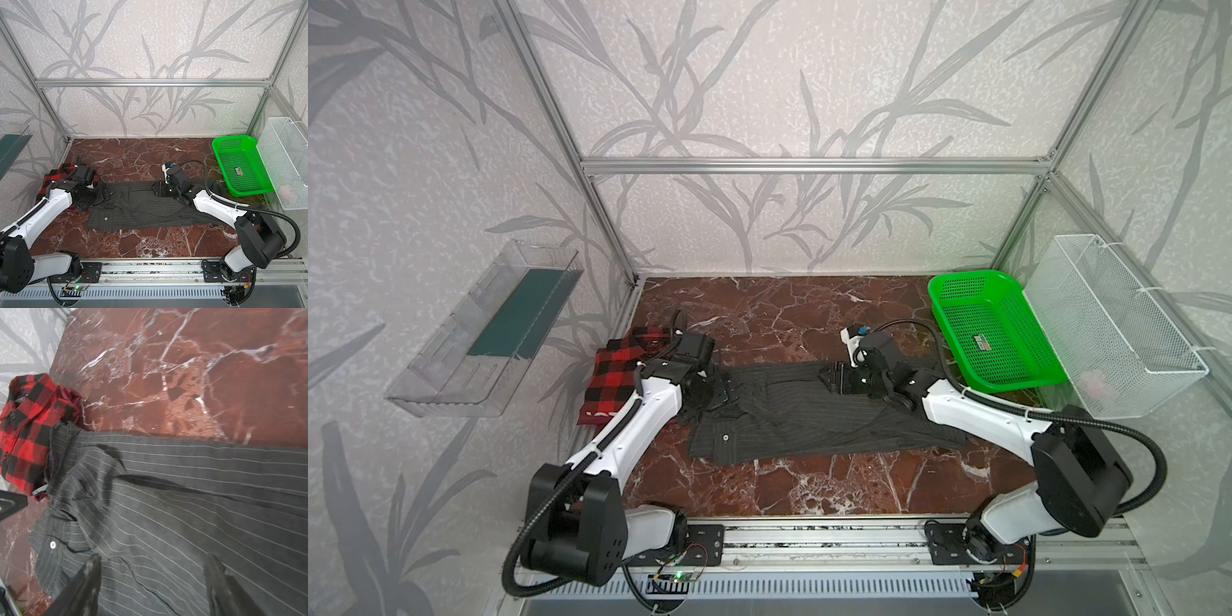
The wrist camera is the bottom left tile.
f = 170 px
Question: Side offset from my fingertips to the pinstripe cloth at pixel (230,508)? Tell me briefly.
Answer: Close to 77 mm to the right.

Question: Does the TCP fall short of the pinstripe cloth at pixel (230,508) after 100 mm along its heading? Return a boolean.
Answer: False

